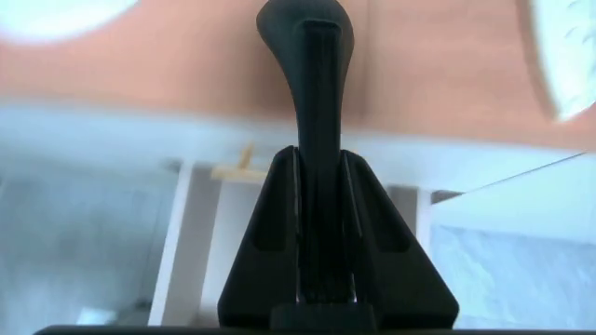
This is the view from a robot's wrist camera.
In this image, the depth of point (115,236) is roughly 94.7 cm.
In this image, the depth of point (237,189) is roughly 56.1 cm.
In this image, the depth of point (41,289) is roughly 93.0 cm.
